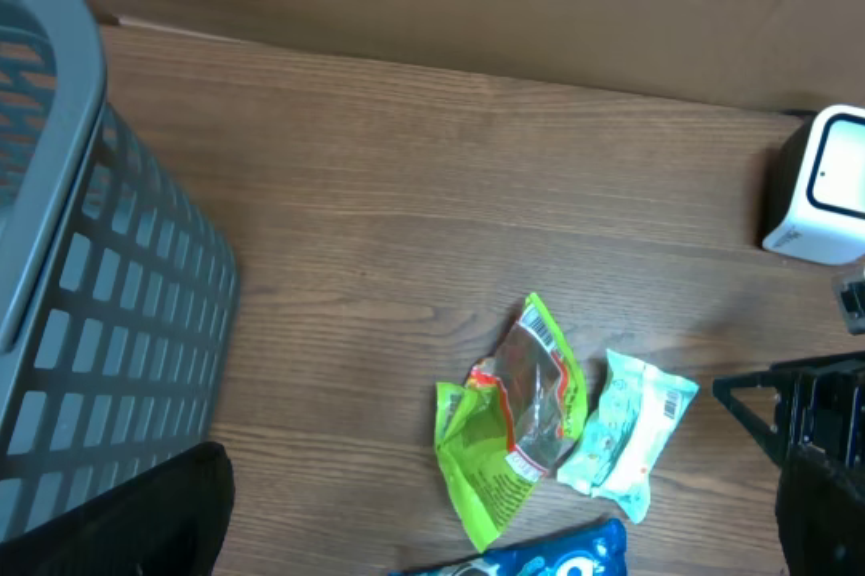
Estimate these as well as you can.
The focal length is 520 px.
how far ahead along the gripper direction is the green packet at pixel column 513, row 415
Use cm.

Along the tool axis, the green packet at pixel column 513, row 415 sits beyond the tool tip by 25.2 cm.

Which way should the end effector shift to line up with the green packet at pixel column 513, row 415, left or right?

From the hand's current position, the green packet at pixel column 513, row 415 is to the right.

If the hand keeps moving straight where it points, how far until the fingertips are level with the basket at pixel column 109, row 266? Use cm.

The basket at pixel column 109, row 266 lies ahead of the gripper tips, along the gripper axis, by 17.5 cm.

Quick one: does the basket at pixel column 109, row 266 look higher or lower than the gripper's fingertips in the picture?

In the picture, the basket at pixel column 109, row 266 appears higher than the gripper's fingertips.

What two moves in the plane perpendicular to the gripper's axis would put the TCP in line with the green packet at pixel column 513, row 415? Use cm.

Aligning the claw with the green packet at pixel column 513, row 415 in the gripper's own frame takes 1.1 cm to the right and 19.5 cm down.

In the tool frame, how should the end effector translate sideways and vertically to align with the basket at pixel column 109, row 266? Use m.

In the gripper frame, pointing the fingers straight at the basket at pixel column 109, row 266 calls for a shift of 0.203 m to the left and 0.035 m down.

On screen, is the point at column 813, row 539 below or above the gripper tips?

The point at column 813, row 539 appears below the gripper tips in the 2D image.

